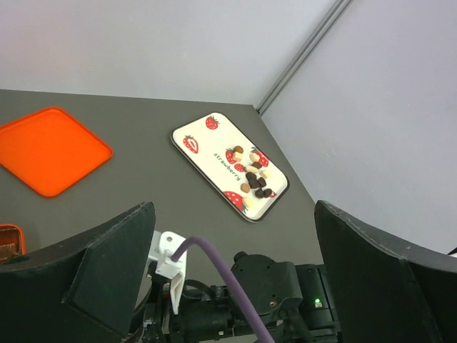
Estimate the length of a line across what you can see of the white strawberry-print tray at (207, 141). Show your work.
Actual span ≈ 35.3 cm
Edge pixels: (190, 122), (273, 204)
Span in the image = √((273 - 190)² + (204 - 122)²) = 117 px
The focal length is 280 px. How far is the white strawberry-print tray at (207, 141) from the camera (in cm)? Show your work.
Distance = focal length × actual span / span in the image = 280 × 35.3 / 117 = 84.5 cm
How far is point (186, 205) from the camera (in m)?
0.681
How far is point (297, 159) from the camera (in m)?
1.049
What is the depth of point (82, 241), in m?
0.090
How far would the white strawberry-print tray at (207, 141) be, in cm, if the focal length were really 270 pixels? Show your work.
Distance = focal length × actual span / span in the image = 270 × 35.3 / 117 = 81.5 cm
